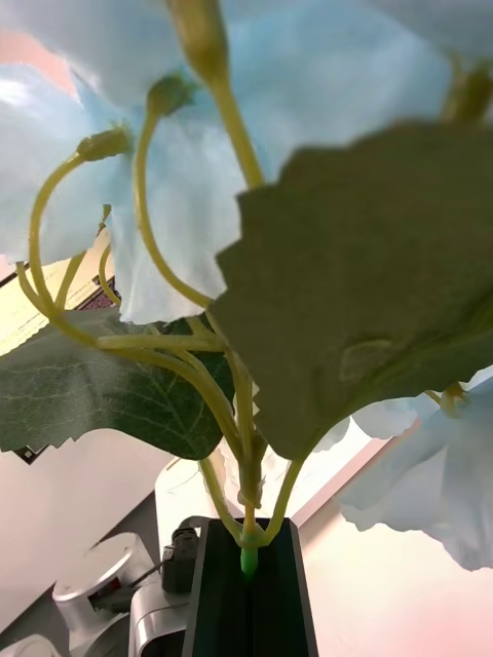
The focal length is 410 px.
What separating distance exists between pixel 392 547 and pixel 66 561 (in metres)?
2.606

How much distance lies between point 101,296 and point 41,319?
288 mm

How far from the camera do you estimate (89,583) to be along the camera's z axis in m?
0.246

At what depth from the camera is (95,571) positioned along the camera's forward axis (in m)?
0.257

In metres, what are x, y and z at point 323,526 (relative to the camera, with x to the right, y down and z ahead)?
(0.105, 0.252, 0.516)

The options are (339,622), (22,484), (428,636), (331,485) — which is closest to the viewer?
(428,636)

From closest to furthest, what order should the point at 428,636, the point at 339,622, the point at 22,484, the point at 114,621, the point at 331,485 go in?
the point at 114,621 → the point at 428,636 → the point at 339,622 → the point at 331,485 → the point at 22,484

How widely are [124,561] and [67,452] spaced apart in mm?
2229

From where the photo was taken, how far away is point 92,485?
2.331 m

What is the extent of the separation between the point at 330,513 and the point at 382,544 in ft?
0.292

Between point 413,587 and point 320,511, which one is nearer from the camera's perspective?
point 413,587

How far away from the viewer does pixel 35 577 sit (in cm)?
238.7

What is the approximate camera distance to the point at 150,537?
215.6 centimetres

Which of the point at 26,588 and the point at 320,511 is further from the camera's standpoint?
the point at 26,588

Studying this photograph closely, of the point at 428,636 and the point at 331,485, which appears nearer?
the point at 428,636

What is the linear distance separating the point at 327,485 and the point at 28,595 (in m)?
2.738

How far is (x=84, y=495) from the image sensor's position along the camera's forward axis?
2332 millimetres

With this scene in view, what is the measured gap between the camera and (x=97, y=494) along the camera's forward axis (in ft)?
7.726

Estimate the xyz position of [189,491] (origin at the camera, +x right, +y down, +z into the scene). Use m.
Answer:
(-0.102, 0.320, 0.797)

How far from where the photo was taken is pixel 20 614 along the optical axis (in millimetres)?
2421

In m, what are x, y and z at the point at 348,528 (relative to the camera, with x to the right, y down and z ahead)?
(0.131, 0.242, 0.488)

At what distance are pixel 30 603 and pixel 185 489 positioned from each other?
2397mm

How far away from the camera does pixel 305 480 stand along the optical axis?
0.586 m
